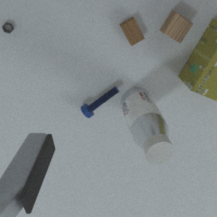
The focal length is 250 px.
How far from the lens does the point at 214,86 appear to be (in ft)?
0.976

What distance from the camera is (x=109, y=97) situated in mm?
322

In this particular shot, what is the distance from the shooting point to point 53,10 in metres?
0.272

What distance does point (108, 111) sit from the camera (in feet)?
1.142

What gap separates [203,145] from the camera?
410 mm

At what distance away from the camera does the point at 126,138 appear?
0.378 meters

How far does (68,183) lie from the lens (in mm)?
408

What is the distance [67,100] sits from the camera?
330 millimetres

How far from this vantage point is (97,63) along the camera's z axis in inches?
12.19
